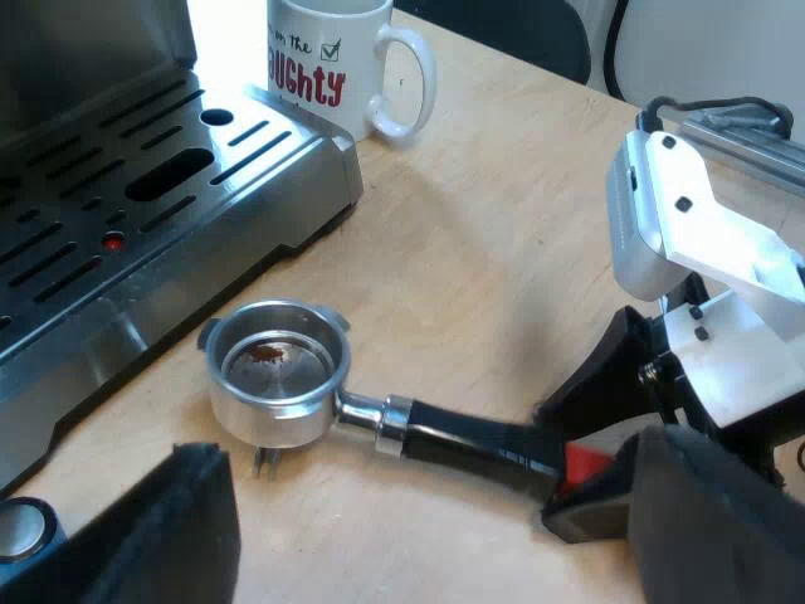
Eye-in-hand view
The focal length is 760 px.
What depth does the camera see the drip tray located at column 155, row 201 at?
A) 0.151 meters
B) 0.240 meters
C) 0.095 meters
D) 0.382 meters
D
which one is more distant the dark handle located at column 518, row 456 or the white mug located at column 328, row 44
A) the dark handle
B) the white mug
B
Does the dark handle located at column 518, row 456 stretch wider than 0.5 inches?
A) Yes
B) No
A
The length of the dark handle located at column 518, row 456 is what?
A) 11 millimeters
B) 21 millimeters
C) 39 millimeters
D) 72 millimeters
D
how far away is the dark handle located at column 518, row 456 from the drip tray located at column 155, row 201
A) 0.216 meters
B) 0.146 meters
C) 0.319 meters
A
